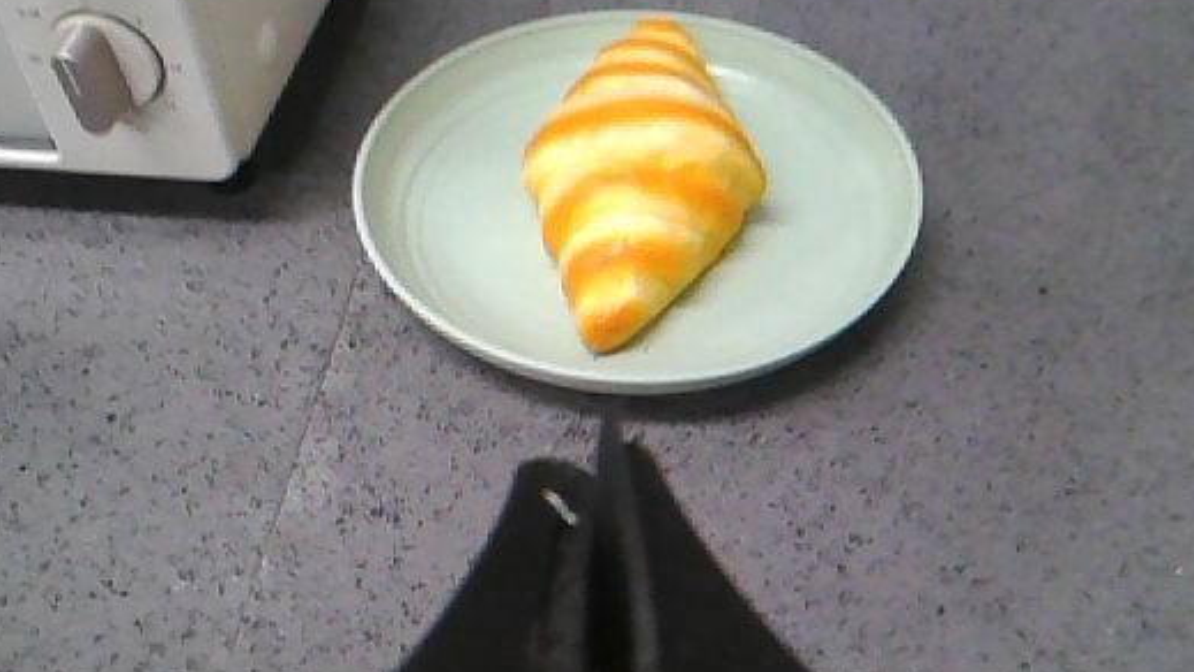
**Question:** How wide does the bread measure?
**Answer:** 7.5 cm.

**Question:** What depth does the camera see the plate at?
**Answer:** 41.4 cm.

